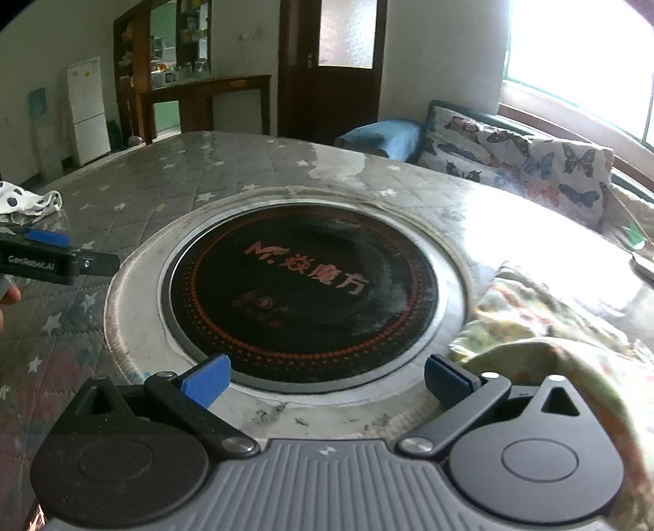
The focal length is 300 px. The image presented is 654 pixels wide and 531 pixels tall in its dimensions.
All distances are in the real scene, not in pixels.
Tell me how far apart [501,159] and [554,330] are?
4.912 ft

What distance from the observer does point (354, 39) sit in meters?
1.787

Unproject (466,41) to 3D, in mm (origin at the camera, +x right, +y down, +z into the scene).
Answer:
(822, -1434, 1219)

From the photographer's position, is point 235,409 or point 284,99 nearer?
point 235,409

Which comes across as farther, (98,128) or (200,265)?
(98,128)

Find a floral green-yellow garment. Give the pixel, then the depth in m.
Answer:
(544, 323), 0.195 m

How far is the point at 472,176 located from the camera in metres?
1.309

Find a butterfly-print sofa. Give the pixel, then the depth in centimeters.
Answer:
(531, 163), 123.2 centimeters

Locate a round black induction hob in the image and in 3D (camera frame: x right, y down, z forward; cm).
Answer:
(303,290), at (-1.8, 0.5, 22.5)

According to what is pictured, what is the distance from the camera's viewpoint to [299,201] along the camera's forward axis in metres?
0.340

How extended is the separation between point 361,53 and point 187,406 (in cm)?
253.2

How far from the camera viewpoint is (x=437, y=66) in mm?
1399

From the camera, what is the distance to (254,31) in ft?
5.678

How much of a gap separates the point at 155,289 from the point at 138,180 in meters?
0.302

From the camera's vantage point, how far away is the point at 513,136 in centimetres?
124.5

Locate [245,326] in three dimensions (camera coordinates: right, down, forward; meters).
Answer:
(-0.054, 0.029, 0.194)

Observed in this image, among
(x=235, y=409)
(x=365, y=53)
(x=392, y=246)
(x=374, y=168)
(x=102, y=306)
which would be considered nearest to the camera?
(x=235, y=409)

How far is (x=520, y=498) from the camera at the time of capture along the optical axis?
3.5 centimetres

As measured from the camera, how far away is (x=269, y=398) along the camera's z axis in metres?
0.154

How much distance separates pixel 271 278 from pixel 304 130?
2.360m
